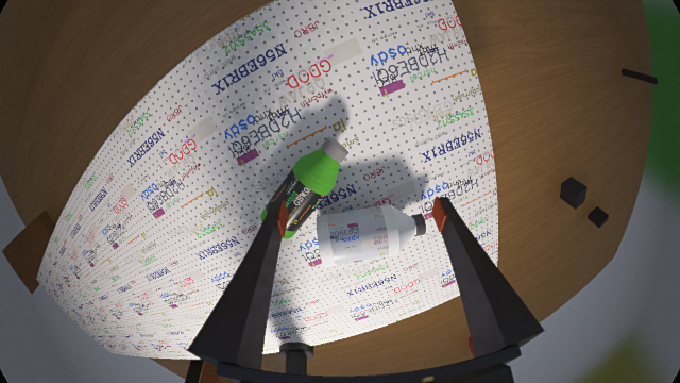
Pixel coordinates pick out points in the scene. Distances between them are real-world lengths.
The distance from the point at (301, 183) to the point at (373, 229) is 10.1 centimetres.
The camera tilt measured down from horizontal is 63°.
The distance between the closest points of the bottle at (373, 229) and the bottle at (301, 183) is 0.9 centimetres.
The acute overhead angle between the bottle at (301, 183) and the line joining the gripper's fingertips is 50°.
